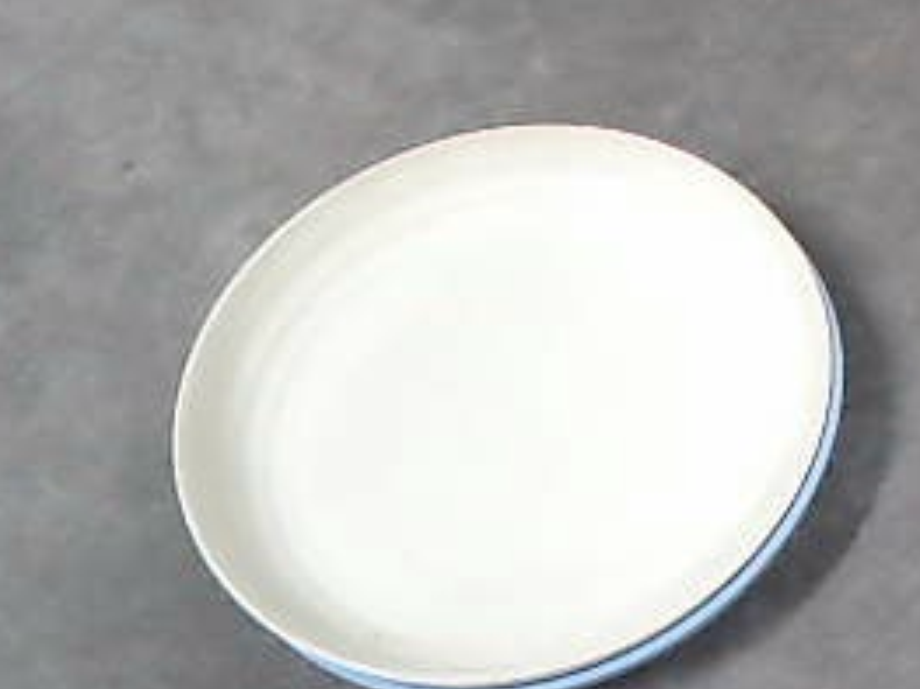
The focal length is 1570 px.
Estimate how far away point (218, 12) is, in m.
0.645
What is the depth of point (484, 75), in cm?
58.9
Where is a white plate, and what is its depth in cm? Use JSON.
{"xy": [505, 417], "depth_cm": 49.5}
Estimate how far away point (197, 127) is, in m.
0.612
